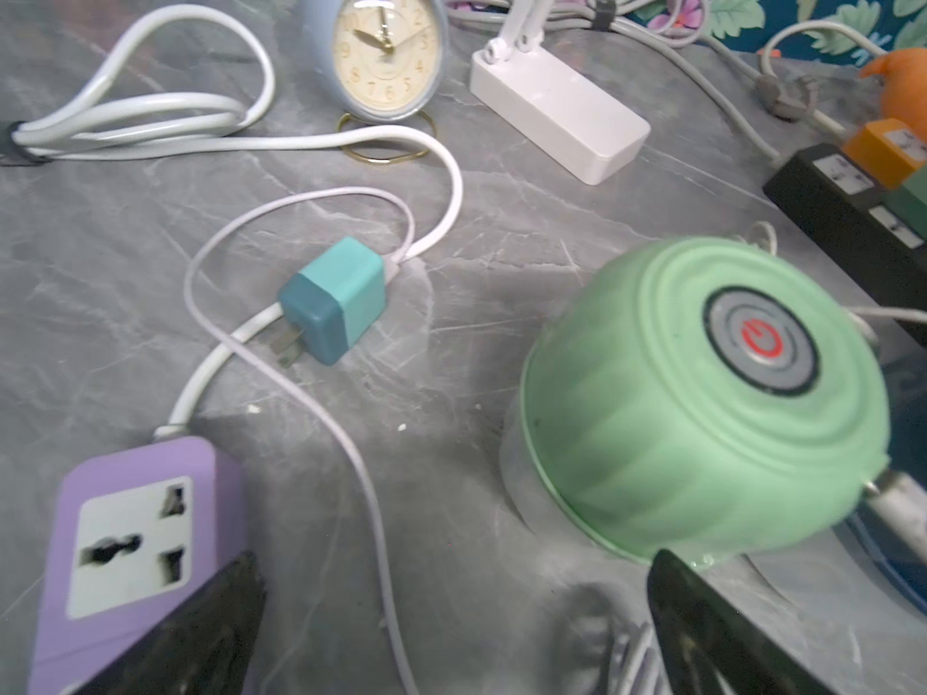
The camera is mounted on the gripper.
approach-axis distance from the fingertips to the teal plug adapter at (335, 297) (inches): 3.9
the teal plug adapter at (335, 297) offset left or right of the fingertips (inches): left 2.2
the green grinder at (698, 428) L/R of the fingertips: right
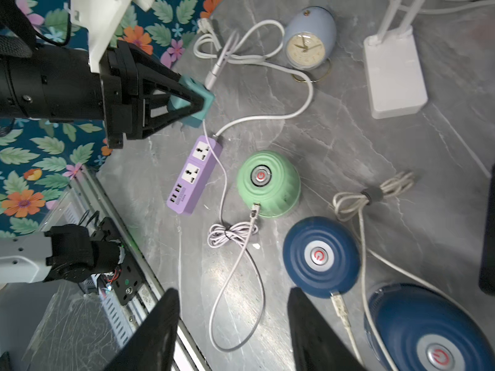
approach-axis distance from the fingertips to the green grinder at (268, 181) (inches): 7.2
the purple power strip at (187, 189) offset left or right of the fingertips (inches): left 3.3
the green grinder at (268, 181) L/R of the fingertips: right
